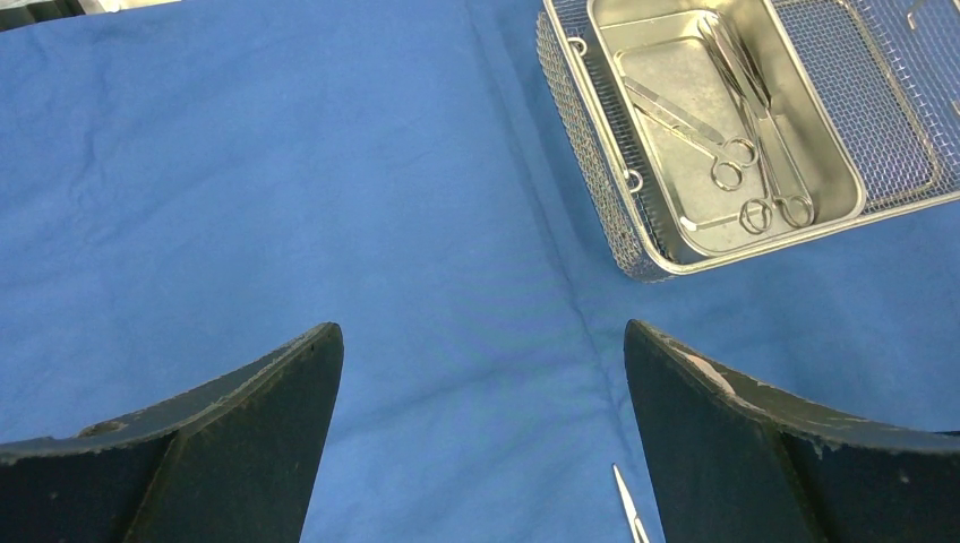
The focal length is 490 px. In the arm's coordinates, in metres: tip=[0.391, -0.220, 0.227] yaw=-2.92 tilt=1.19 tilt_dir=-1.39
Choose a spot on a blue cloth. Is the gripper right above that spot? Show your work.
Blue cloth: at (288, 164)
Where the gripper would land: (459, 385)
Offset right in the image ≈ -0.135 m
Offset up in the image ≈ 0.167 m
Image right, in the arm's axes = (cos(yaw), sin(yaw)) = (cos(-2.92), sin(-2.92)) = (-0.976, -0.220)
Image up, in the arm's axes = (-sin(yaw), cos(yaw)) = (0.220, -0.976)
Move = offset right * image right + offset up * image up = -0.135 * (-0.976, -0.220) + 0.167 * (0.220, -0.976) = (0.169, -0.133) m
Target = tip + move = (0.391, -0.220) + (0.169, -0.133) = (0.560, -0.353) m
Length of the move = sqrt(0.169^2 + (-0.133)^2) = 0.215 m
Lined up (within 0.02 m)? 0.215 >= 0.02, so no
